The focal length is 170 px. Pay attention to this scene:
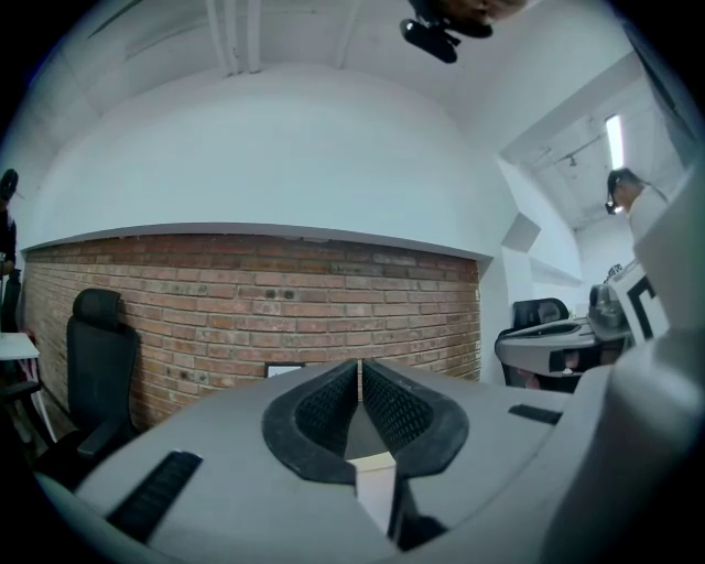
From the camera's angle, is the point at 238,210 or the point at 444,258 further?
the point at 444,258

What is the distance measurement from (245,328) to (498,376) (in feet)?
4.20

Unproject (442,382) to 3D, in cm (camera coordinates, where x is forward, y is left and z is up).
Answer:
(7.1, -4.4, -5.3)

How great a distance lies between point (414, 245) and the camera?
0.68 m

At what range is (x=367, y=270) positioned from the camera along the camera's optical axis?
71.8 centimetres

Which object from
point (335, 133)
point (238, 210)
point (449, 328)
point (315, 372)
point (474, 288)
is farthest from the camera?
point (474, 288)

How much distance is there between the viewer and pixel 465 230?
742 millimetres

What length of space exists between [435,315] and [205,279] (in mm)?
1049

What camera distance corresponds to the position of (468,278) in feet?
2.90

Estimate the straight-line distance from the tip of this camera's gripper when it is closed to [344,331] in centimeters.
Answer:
56.3

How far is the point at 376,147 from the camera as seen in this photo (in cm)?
68.3

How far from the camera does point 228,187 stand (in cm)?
47.8

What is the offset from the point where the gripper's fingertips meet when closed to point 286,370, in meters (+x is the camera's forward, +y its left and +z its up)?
(0.434, 0.263, -0.283)

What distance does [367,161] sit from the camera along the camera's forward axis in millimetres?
649

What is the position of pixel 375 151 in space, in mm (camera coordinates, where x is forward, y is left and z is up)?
(675, -92, 618)

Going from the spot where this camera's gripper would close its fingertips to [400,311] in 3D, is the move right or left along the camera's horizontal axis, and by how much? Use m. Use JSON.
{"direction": "right", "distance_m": 0.194}

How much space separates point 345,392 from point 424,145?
3.950 feet

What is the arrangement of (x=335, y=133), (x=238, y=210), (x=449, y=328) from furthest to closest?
1. (x=449, y=328)
2. (x=335, y=133)
3. (x=238, y=210)

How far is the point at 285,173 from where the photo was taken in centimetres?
54.3

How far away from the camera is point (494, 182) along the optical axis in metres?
0.73

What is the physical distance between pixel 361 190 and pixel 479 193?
828 millimetres

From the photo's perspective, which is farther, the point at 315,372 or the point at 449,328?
the point at 449,328

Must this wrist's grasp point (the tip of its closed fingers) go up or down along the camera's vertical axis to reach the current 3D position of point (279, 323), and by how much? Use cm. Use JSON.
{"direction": "down", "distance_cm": 11.2}

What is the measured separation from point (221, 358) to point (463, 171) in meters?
1.63

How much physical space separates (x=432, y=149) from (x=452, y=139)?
0.40 metres

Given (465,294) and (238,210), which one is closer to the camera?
(238,210)

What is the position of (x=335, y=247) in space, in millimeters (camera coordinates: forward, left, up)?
(697, 87, 141)
